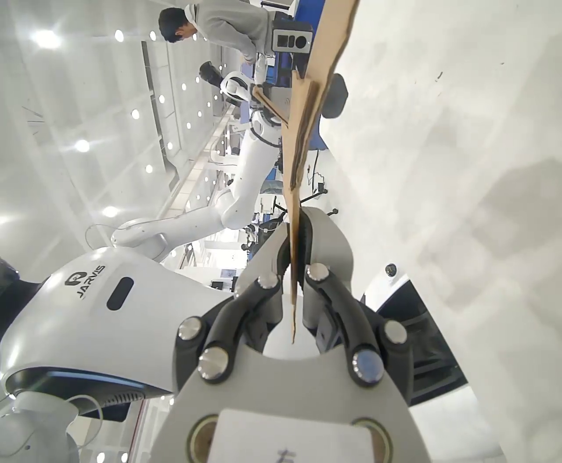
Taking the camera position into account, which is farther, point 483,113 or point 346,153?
point 346,153

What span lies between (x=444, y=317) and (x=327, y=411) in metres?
0.23

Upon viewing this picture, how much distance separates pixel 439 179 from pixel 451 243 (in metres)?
0.07

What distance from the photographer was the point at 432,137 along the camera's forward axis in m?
0.25

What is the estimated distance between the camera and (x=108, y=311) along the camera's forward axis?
0.33 meters

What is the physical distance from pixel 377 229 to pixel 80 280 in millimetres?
525

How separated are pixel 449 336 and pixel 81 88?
490.0 centimetres

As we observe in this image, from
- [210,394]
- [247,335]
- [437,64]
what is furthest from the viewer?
[437,64]

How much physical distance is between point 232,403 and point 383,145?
37.0 cm

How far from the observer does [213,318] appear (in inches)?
2.97

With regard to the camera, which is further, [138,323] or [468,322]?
[138,323]

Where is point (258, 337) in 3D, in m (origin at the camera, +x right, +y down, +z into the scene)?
(-0.013, 0.047, 0.080)

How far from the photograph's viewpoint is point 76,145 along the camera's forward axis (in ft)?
9.66

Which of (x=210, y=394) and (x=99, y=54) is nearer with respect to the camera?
(x=210, y=394)

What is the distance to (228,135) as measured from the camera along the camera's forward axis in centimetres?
619.7

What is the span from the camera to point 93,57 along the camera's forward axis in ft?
9.86

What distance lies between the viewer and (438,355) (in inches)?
24.61

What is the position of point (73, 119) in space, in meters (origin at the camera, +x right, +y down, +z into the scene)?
(-3.361, -1.511, 2.850)

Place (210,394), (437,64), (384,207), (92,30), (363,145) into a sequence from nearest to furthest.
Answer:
(210,394) → (437,64) → (384,207) → (363,145) → (92,30)

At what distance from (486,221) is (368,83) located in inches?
13.45

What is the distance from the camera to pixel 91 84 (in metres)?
3.07

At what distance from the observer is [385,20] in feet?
1.18

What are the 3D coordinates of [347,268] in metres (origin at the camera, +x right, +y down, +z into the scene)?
(0.025, 0.022, 0.094)
